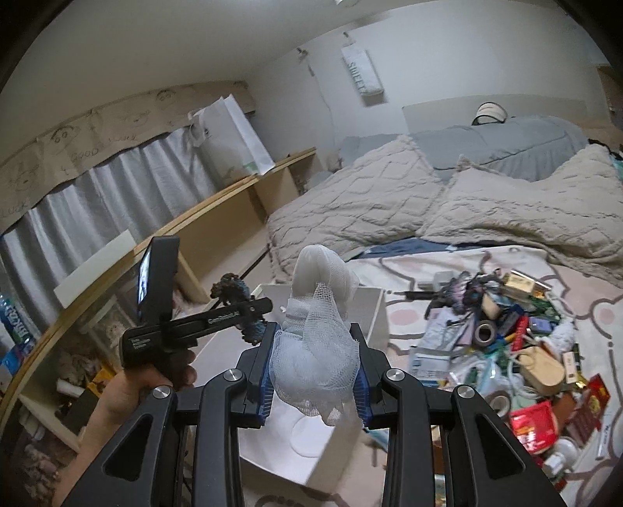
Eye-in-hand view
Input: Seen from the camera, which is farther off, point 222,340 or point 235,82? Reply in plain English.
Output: Point 235,82 lies farther out.
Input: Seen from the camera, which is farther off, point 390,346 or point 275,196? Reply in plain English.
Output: Point 275,196 lies farther out.
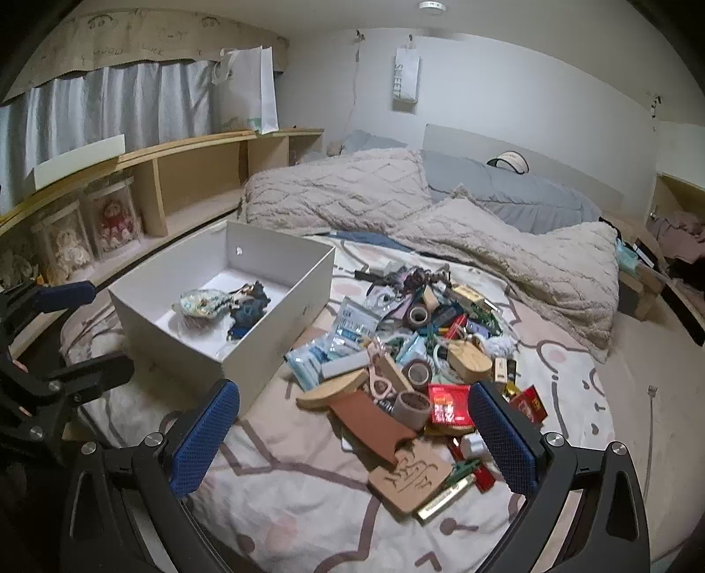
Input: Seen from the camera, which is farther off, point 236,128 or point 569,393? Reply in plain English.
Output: Point 236,128 lies farther out.
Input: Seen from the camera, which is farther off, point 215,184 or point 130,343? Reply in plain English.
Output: Point 215,184 lies farther out.
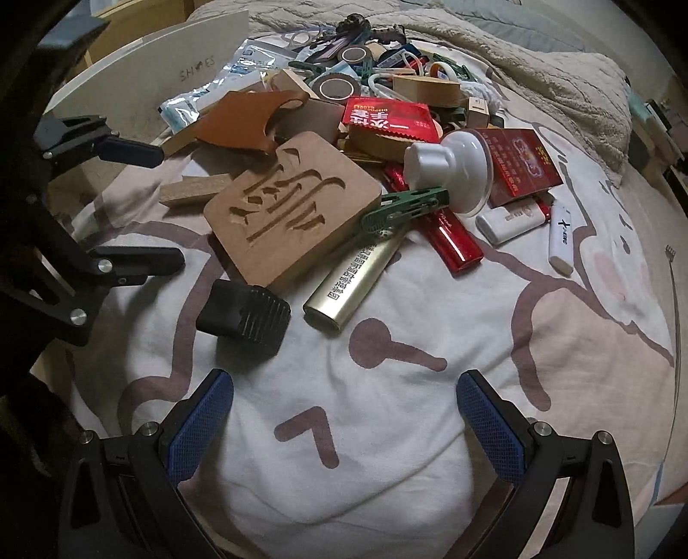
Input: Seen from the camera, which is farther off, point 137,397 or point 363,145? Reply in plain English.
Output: Point 363,145 lies farther out.
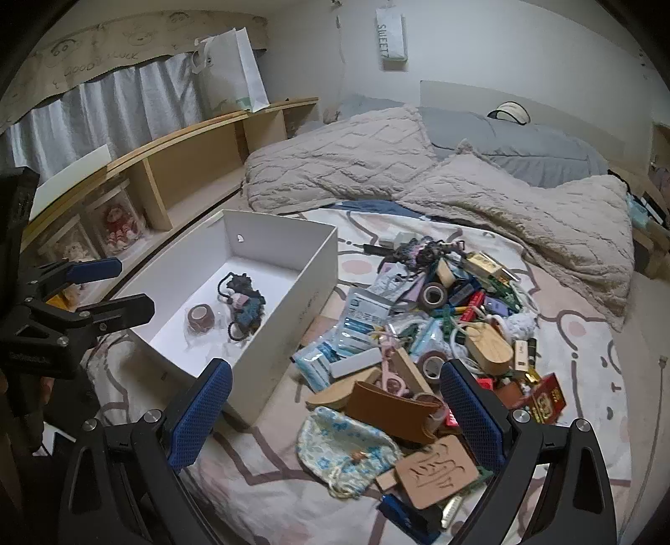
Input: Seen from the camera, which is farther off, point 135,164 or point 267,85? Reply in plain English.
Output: Point 267,85 lies farther out.
